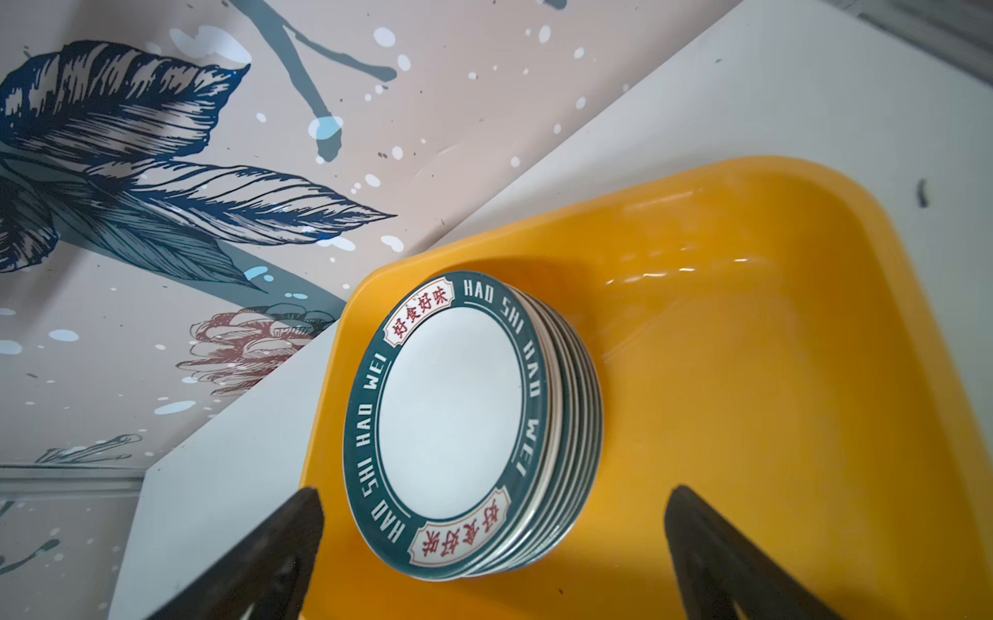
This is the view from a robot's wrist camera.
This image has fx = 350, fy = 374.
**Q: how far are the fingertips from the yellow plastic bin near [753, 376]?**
17.5 cm.

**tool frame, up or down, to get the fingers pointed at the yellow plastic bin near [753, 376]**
Down.

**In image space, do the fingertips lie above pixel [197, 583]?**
Yes.

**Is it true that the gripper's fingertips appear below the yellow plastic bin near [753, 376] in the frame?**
Yes.

